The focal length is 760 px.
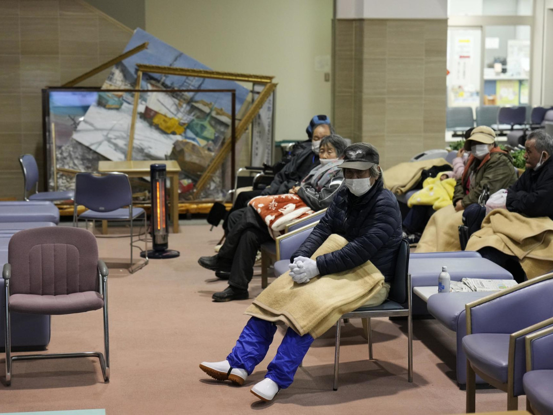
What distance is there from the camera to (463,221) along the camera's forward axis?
628cm

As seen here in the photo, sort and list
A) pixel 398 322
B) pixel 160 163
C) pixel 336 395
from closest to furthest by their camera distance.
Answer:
pixel 336 395 < pixel 398 322 < pixel 160 163

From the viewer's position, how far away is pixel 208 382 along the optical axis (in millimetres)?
4216

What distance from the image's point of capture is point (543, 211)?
17.7ft

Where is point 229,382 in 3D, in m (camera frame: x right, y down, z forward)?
(-0.26, 0.96, 4.20)

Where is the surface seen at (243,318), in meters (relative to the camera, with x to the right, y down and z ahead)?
(-0.23, 0.80, 5.49)

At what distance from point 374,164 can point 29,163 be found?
5.41 m

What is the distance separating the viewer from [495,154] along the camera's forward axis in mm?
6319

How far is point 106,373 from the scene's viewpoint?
4.24m

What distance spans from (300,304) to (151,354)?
4.03 ft

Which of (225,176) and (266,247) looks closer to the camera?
(266,247)

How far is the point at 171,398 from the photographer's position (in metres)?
4.01

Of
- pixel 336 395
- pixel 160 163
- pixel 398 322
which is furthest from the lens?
pixel 160 163

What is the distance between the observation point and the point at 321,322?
3.91 metres

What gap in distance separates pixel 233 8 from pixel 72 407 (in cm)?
801

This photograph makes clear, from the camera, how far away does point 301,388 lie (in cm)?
413

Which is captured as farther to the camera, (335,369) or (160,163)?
(160,163)

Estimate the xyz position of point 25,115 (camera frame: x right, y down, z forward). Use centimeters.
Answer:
(-328, -120, 999)

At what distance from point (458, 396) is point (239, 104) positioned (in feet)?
20.3

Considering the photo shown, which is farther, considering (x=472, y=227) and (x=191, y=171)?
(x=191, y=171)

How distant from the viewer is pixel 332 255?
4.10 m

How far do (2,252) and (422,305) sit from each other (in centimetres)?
287

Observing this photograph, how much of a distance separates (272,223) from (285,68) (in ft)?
18.3
